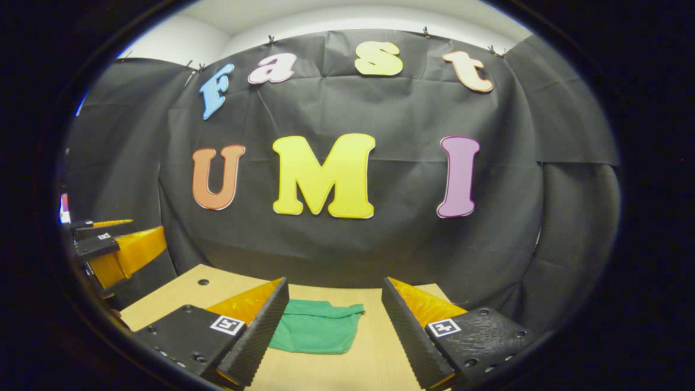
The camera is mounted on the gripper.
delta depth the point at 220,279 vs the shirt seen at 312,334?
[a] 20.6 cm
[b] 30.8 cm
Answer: [a]
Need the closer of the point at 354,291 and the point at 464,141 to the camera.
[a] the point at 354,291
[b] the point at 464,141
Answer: [b]
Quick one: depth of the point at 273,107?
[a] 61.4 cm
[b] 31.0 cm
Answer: [a]
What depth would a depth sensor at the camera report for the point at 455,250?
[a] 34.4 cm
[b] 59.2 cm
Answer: [b]
